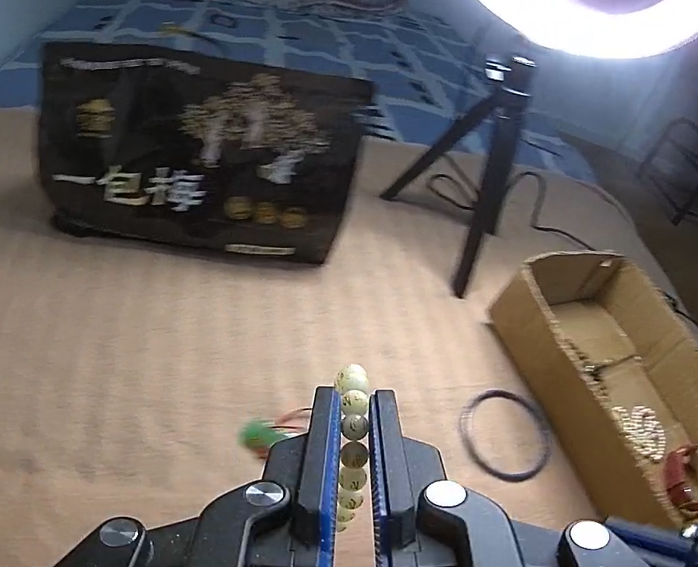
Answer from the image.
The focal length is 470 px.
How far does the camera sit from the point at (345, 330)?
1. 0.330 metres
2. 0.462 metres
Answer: 1.
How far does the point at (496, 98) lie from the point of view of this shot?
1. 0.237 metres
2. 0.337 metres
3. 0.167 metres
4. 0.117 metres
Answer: 2.
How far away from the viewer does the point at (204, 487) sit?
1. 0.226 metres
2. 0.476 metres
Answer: 1.
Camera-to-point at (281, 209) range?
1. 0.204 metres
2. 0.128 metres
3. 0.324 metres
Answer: 3.
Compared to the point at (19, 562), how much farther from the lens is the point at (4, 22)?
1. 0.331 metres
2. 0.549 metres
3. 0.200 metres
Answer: 1.
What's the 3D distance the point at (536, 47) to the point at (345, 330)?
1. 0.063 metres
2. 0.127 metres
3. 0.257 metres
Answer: 3.
